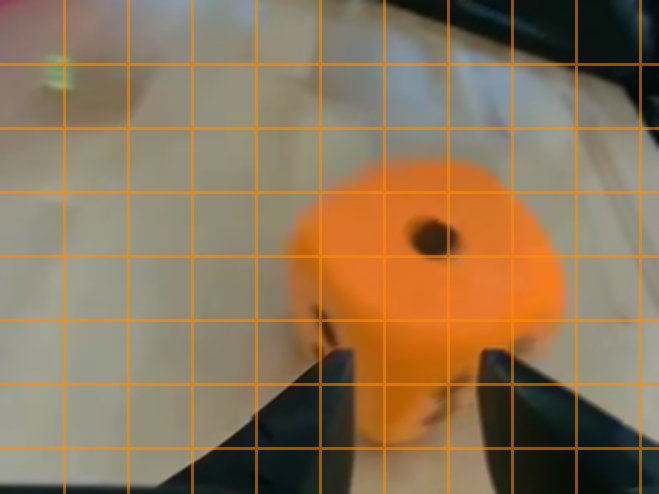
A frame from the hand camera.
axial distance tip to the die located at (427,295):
7.7 centimetres
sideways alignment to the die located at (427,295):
right: 1.2 centimetres
